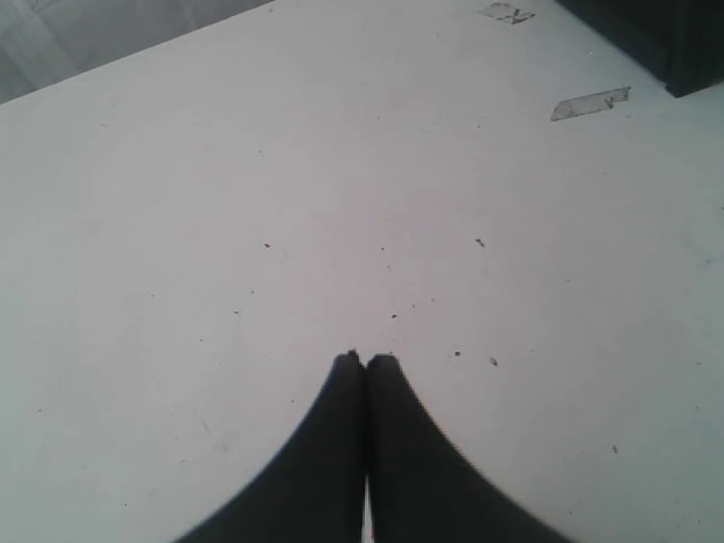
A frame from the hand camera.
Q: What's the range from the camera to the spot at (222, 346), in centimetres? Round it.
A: 30cm
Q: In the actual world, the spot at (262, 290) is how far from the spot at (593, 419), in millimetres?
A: 183mm
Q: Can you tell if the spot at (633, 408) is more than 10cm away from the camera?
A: Yes
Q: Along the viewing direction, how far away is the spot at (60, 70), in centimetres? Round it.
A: 64cm
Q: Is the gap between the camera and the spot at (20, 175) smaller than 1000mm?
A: Yes
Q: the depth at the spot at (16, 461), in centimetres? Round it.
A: 28cm
